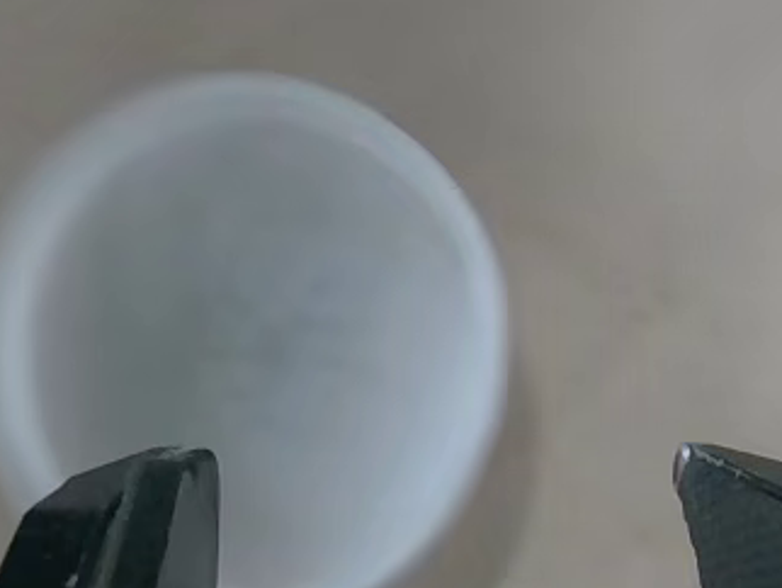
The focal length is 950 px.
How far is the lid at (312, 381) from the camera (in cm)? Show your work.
Real span ≈ 6.8 cm
Opposite edges: (18, 195), (472, 482)
Span in pixels = √((472 - 18)² + (482 - 195)²) = 537 px
Depth = focal length · real span / span in pixels = 950 · 6.8 / 537 = 12.0 cm
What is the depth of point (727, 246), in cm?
11.5
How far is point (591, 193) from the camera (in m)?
0.116
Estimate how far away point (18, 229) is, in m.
0.121
